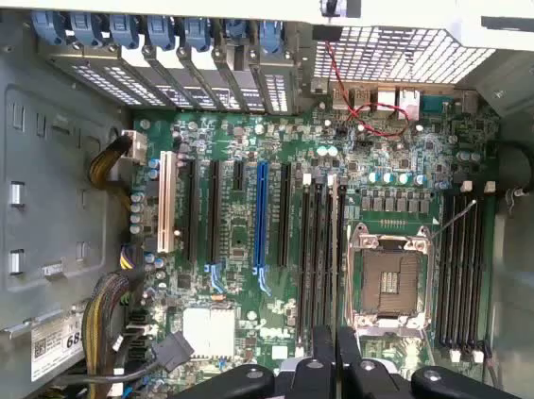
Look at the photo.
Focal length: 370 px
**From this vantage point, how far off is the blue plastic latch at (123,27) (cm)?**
19.7 centimeters

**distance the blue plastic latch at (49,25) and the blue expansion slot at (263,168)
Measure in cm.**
16.8 centimeters

